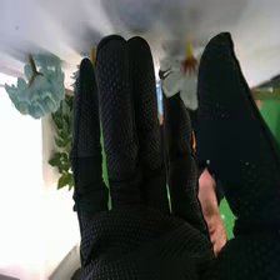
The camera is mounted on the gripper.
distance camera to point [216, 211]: 0.693 m
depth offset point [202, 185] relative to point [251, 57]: 0.601 m
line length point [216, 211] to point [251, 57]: 0.676 m
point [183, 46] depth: 0.106 m
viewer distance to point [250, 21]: 0.084 m
